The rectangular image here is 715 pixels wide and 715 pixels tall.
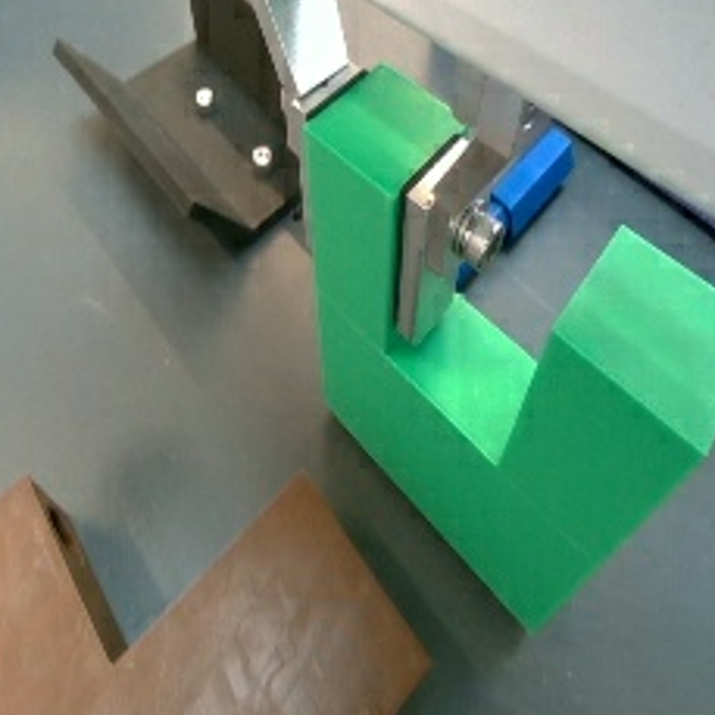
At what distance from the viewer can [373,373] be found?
16.1 cm

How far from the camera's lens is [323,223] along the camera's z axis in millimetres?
140

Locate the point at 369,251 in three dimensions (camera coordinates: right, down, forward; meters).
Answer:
(0.003, -0.021, 0.129)

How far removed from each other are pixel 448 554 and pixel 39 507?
14.2cm

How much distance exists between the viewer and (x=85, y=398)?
0.668 ft

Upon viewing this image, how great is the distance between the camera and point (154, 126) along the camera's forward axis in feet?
0.83

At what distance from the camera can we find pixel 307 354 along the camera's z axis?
0.712 ft

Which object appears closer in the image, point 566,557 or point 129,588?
point 566,557

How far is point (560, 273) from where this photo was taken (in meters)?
0.24

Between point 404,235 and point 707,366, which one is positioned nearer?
point 707,366

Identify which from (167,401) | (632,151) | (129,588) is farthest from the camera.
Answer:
(167,401)

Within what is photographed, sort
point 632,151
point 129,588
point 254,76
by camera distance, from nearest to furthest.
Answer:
point 632,151 < point 129,588 < point 254,76

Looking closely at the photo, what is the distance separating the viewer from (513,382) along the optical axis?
0.15 metres

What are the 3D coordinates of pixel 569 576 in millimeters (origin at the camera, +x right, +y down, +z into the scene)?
(60, 46, 136)

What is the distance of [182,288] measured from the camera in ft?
0.75

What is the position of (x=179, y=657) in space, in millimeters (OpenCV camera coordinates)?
(-51, 65, 138)

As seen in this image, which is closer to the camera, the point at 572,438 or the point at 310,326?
the point at 572,438

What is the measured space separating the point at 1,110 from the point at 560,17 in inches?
12.65

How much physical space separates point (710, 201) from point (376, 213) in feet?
0.23

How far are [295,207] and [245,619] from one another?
161 mm

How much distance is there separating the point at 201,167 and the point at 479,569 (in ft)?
0.66

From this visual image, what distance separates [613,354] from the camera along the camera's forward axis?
0.309 feet

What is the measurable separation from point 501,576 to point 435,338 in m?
0.07
